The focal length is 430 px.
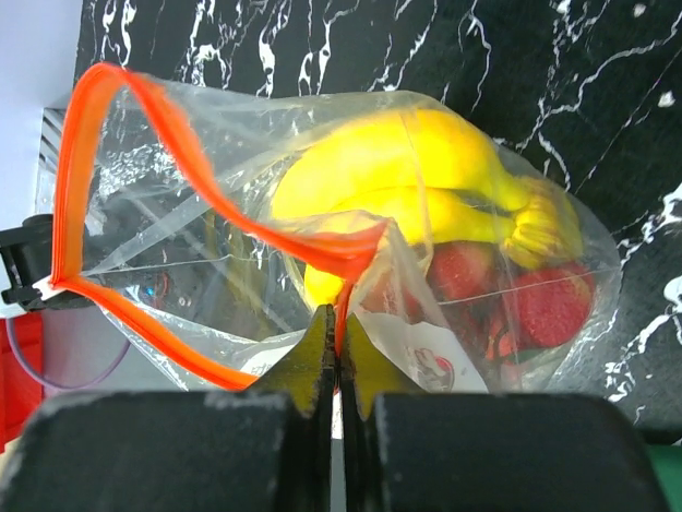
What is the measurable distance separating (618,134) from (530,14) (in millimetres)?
87

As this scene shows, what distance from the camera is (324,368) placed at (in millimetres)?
91

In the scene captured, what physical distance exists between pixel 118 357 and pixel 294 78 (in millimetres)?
468

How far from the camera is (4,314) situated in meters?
0.376

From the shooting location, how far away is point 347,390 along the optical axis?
8.4 centimetres

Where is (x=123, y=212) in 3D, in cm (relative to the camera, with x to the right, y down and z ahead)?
(-23.6, -4.7, 46.3)

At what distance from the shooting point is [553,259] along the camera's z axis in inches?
8.99

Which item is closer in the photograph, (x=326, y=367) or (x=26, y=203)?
(x=326, y=367)

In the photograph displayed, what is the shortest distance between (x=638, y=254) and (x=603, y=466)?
0.836 feet

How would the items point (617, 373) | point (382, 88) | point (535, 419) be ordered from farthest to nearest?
point (382, 88)
point (617, 373)
point (535, 419)

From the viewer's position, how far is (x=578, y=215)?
9.71 inches

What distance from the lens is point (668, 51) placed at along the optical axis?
21.8cm

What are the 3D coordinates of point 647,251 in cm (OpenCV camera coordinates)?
(17.0, -0.2, 23.4)

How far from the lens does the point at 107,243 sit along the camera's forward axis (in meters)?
0.452

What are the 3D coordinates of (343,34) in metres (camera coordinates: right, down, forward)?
(0.002, -0.167, 0.323)

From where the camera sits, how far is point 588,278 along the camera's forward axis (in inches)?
9.44

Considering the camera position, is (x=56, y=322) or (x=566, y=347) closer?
(x=566, y=347)

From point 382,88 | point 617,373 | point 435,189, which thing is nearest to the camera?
point 435,189

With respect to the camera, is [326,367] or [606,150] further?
[606,150]

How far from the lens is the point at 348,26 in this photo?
0.320 metres

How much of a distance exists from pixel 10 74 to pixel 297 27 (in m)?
0.462

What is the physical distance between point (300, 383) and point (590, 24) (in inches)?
10.24

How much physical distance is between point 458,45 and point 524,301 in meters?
0.169
